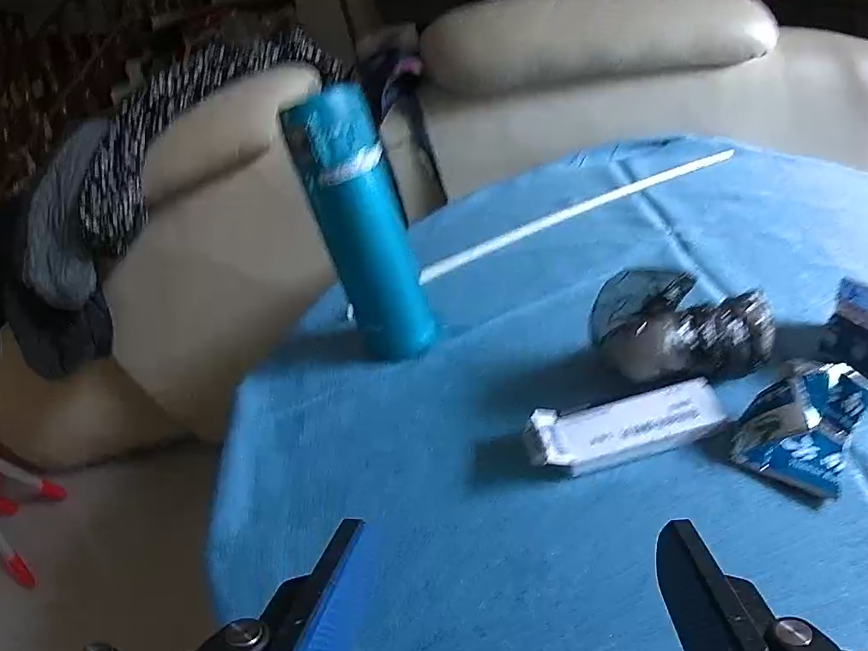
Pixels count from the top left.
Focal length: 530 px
[request] Want the dark crumpled wrapper closer to the image centre? Push it from which side, left or right?
[reply] right
[request] If the wrist camera were rolled a half turn about its viewing axis before the shot, which side of the teal flask would the dark crumpled wrapper appear on, left or right?
[reply] left
[request] Nudging the white slim box at (630, 436) so it sits further from the image's vertical centre line means moving it which way, left or right?
[reply] right
[request] Turning the photo upside down by spinning it 180 degrees, on which side would the crumpled blue carton at (802, 436) appear, left or right?
[reply] left
